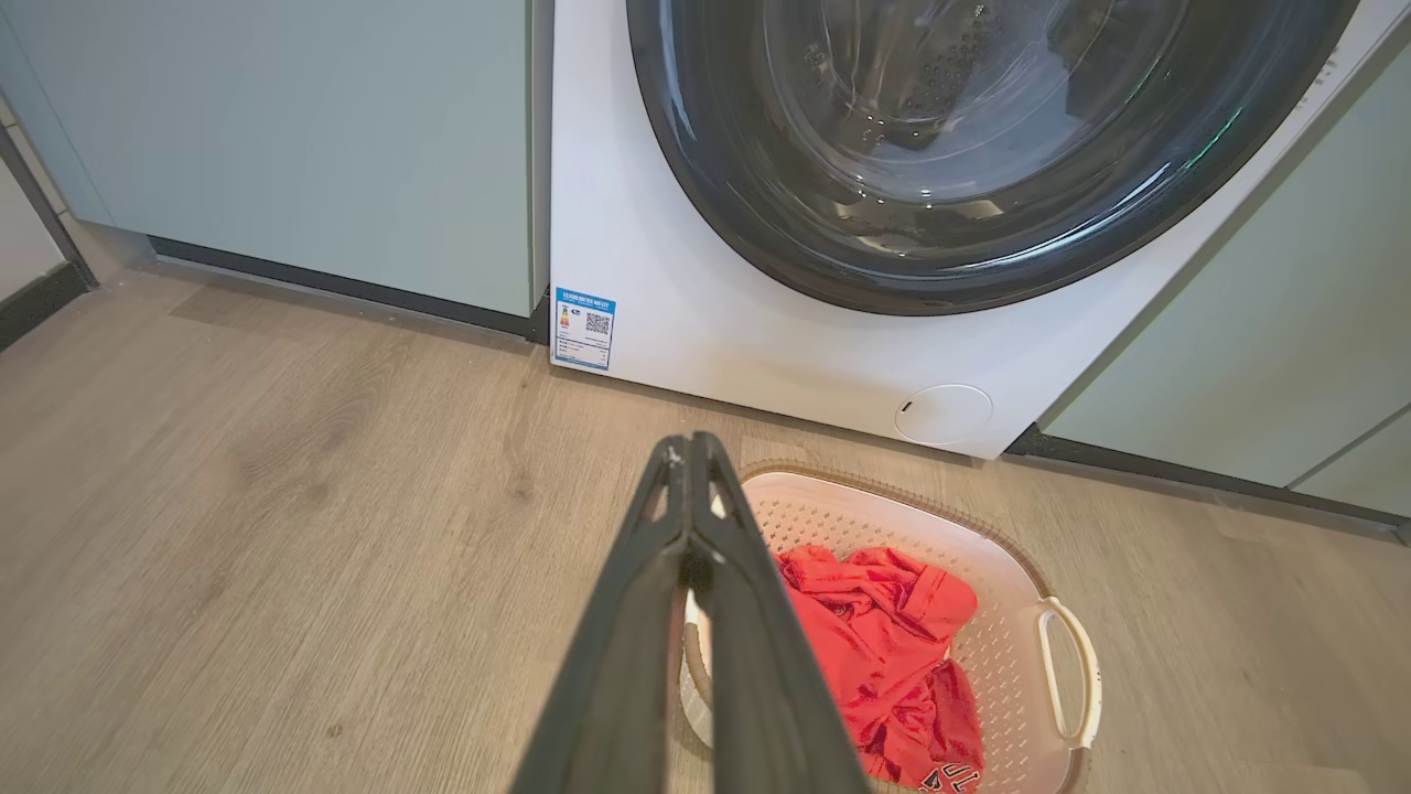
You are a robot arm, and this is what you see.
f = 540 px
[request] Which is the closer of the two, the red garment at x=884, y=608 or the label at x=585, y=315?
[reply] the red garment
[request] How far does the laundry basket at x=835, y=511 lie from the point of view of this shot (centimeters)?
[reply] 50.1 centimeters
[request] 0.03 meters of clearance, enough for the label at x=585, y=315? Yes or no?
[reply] no
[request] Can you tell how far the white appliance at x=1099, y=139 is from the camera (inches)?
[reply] 16.4 inches
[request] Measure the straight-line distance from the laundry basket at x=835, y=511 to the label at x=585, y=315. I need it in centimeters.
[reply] 33.7 centimeters
